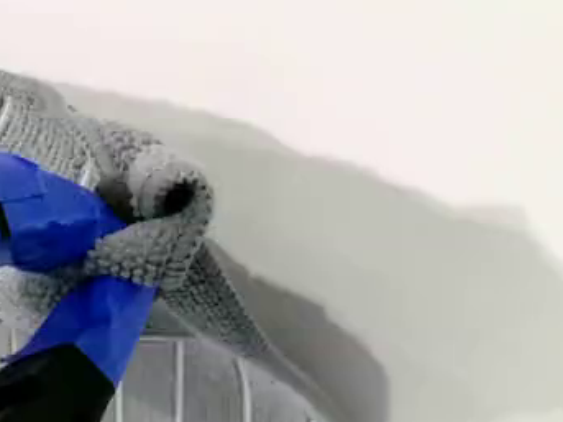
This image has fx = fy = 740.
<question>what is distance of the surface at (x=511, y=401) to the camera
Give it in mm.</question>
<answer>Approximately 170 millimetres</answer>
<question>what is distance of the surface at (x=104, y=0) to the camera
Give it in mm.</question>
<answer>Approximately 199 millimetres</answer>
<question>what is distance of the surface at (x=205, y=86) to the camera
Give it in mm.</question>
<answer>Approximately 189 millimetres</answer>
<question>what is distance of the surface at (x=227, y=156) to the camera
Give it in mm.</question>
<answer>Approximately 190 millimetres</answer>
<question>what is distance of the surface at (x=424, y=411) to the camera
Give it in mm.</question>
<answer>Approximately 179 millimetres</answer>
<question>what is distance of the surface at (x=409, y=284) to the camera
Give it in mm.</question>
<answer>Approximately 175 millimetres</answer>
